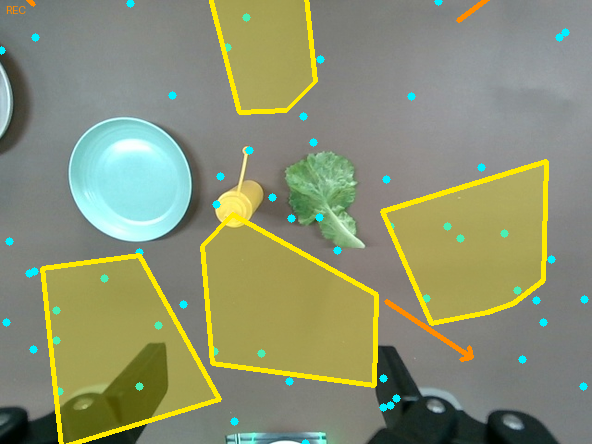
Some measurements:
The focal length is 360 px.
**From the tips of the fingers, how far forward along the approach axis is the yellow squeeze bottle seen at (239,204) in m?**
0.296

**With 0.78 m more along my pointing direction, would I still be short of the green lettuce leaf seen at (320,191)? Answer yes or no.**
no

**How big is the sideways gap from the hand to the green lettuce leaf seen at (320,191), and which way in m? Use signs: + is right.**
0.051

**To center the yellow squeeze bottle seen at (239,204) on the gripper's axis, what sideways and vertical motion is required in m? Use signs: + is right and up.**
(-0.061, 0.049)

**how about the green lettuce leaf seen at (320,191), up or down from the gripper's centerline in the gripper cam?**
up

